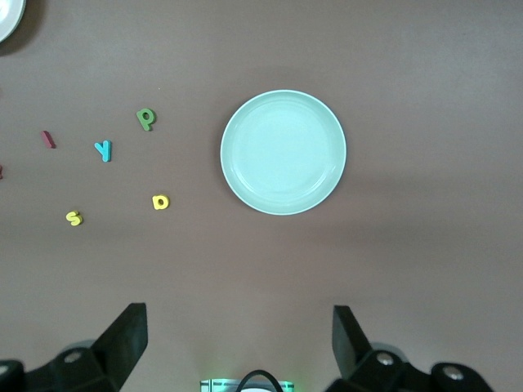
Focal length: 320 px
[request] Relative to where the hand is now, is the blue plate at (283, 151) left or right? Tell me briefly.
[reply] The blue plate at (283, 151) is positioned to the gripper's right.
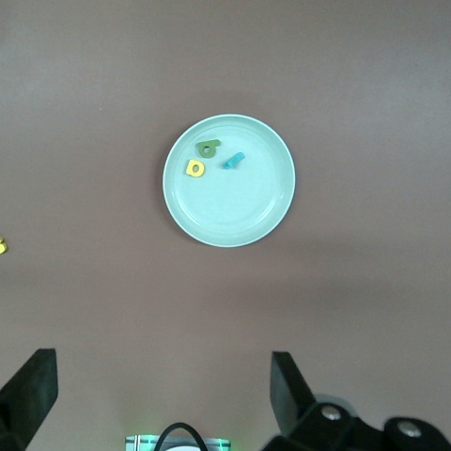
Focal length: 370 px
[request] Relative to where the hand is now, is the blue plate at (231, 207) left or right? Tell me briefly.
[reply] The blue plate at (231, 207) is positioned to the gripper's right.
